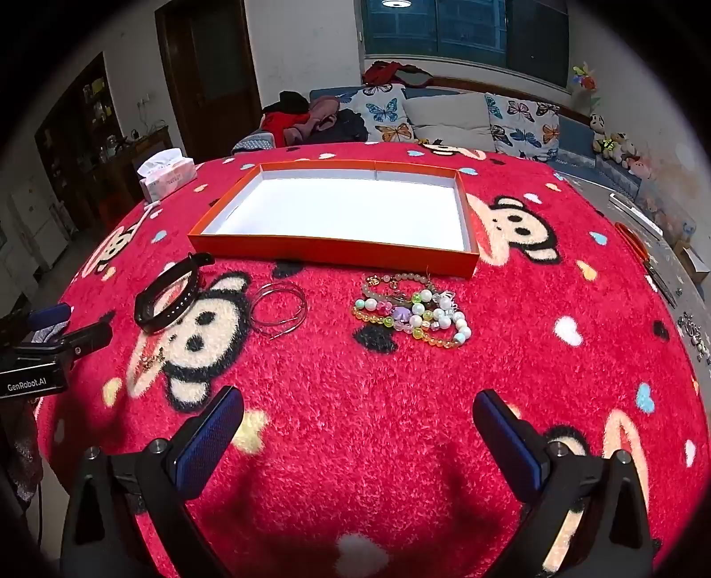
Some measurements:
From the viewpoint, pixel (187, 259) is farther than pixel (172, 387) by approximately 0.069 meters.
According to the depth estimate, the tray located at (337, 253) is 0.243 meters from the camera.
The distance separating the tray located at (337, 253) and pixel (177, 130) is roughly 2.743 meters.
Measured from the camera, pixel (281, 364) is 0.188 meters away.
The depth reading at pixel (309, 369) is 0.184 meters.
